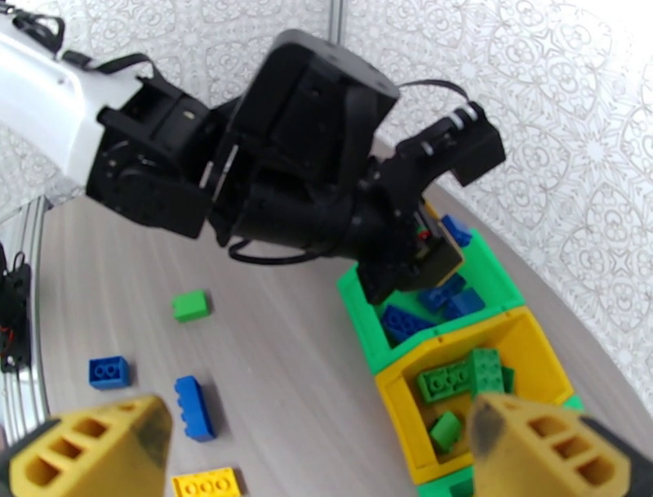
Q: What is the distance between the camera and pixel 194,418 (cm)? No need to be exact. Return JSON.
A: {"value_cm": 27}
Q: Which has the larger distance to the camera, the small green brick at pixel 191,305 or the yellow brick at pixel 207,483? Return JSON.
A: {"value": "small green brick"}
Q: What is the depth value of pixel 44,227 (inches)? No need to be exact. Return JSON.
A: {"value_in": 18}
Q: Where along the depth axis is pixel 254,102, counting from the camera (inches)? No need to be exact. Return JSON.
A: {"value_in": 6}
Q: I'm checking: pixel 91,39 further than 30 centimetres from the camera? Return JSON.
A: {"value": true}
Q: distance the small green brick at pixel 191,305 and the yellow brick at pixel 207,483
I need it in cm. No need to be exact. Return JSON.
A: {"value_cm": 21}
